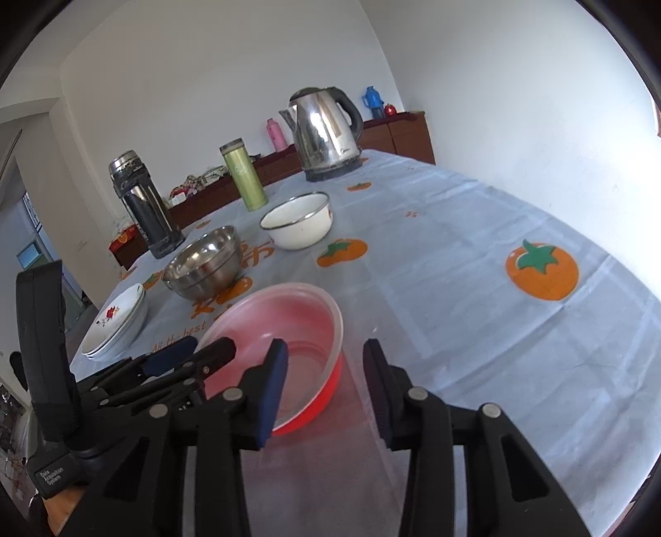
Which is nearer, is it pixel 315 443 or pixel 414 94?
pixel 315 443

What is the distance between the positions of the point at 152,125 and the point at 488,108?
10.110ft

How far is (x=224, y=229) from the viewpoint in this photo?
13.96 inches

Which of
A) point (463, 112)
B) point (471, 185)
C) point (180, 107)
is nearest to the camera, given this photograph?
point (471, 185)

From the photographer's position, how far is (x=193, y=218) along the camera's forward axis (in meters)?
2.21

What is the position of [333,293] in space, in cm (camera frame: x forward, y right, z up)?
(24.9, 1.0, -1.0)

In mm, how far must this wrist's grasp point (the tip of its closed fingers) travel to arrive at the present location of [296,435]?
70

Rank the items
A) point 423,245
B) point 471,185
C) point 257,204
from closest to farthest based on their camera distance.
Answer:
1. point 423,245
2. point 471,185
3. point 257,204

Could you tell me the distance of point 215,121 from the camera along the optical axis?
2031 millimetres

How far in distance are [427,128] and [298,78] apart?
1381 mm

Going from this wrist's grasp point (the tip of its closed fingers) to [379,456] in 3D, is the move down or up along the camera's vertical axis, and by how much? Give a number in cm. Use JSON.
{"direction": "down", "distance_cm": 6.4}

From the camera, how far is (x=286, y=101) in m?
2.05

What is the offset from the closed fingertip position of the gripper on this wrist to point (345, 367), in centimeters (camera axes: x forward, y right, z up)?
(4.9, 1.6, -2.6)

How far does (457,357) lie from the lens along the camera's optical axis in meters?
0.15

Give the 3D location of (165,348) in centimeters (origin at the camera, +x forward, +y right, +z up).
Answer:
(17.5, -13.0, -5.4)

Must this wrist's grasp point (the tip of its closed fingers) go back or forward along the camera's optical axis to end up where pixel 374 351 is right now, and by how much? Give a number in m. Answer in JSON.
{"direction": "back", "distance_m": 0.023}

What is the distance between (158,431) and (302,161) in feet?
2.21

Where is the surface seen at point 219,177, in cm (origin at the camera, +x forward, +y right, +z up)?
(220.4, -102.2, 104.2)

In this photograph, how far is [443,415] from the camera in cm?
6.5

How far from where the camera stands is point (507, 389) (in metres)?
0.12

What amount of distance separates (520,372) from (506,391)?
1.7cm

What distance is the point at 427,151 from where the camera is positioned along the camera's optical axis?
2148mm

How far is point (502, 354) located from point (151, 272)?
0.72 m

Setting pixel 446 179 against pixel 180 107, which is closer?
pixel 446 179

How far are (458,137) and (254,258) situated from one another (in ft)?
6.93

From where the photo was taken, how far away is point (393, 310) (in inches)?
8.09

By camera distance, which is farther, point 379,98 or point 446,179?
point 379,98
